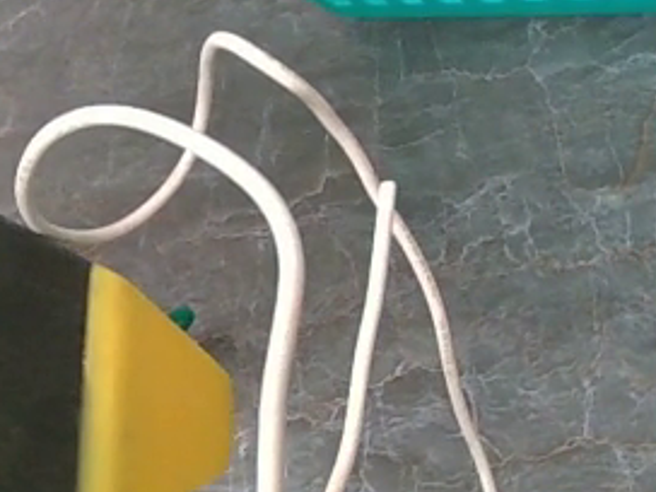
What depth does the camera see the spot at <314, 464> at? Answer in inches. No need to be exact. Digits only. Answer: 8
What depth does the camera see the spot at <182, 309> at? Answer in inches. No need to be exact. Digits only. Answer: 10
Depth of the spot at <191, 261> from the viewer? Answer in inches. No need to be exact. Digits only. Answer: 10
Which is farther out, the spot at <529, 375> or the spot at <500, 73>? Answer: spot at <500, 73>
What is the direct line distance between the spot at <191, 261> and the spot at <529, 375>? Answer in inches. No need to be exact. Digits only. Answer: 4
